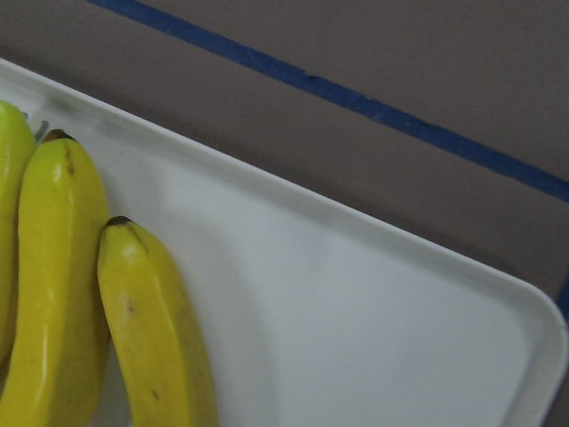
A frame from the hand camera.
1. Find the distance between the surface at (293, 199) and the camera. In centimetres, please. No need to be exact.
Maybe 23 centimetres.
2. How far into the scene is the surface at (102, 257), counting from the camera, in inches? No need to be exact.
8 inches, roughly.
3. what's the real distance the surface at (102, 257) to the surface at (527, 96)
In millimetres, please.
~219 millimetres
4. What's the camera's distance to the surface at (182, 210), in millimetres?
It's about 237 millimetres away.
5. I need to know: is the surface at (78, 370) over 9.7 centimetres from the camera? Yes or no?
Yes.
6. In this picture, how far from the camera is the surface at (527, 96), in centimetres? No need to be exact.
24 centimetres or so.
